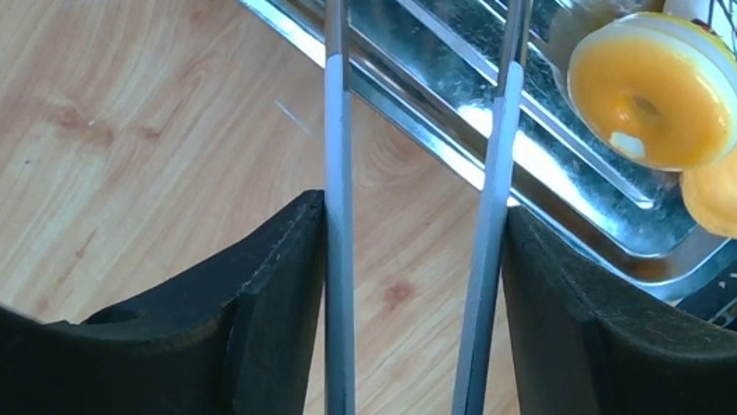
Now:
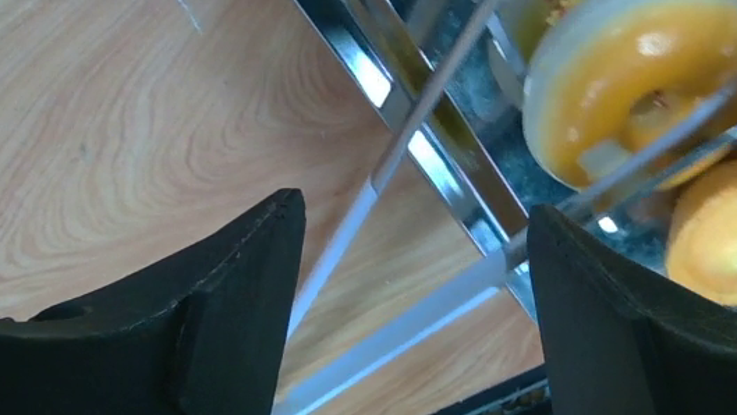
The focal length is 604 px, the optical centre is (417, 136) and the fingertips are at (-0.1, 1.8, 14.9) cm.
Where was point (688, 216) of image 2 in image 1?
[689, 167]
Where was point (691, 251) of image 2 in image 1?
[703, 191]
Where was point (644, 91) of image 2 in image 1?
[624, 96]
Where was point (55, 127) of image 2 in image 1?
[237, 222]
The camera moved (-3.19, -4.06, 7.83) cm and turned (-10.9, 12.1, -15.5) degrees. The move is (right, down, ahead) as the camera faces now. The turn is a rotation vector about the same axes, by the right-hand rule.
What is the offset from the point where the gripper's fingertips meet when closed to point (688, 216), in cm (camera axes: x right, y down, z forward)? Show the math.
Match in image 1: (689, 167)
Lens distortion: small
Without the rotation = (689, 167) rotated by (10.9, -12.1, 15.5) degrees = (546, 105)
Disparity in x = 546 - 688 = -142 px
Pixels from centre = 546 - 417 = 129 px
Depth = (focal length * move right - pixels from centre * move ahead) / disparity = (604 * (-3.19) - 129 * 7.83) / (-142) = (-1926.76 - 1010.07) / (-142) = -2936.83 / (-142) = 20.7 cm
Right of the camera = (x - centre x) * depth / focal length = (688 - 417) * 20.7 / 604 = 9.3 cm
Down from the camera = (y - centre y) * depth / focal length = (216 - 136) * 20.7 / 604 = 2.7 cm
From the fingertips = (right, down, depth) - fingertips = (9.3, 2.7, 20.7) - (-0.1, 1.8, 14.9) = (9.4, 0.9, 5.8) cm
If I closed now, would that point be between the fingertips? no
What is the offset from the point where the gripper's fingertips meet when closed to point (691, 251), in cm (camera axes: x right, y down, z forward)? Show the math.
Match in image 1: (703, 191)
Lens distortion: small
Without the rotation = (703, 191) rotated by (10.9, -12.1, 15.5) degrees = (551, 129)
Disparity in x = 551 - 691 = -140 px
Pixels from centre = 551 - 417 = 134 px
Depth = (focal length * move right - pixels from centre * move ahead) / disparity = (604 * (-3.19) - 134 * 7.83) / (-140) = (-1926.76 - 1049.22) / (-140) = -2975.98 / (-140) = 21.3 cm
Right of the camera = (x - centre x) * depth / focal length = (691 - 417) * 21.3 / 604 = 9.7 cm
Down from the camera = (y - centre y) * depth / focal length = (251 - 136) * 21.3 / 604 = 4.1 cm
From the fingertips = (right, down, depth) - fingertips = (9.7, 4.1, 21.3) - (-0.1, 1.8, 14.9) = (9.8, 2.3, 6.4) cm
If I closed now, would that point be between the fingertips? no
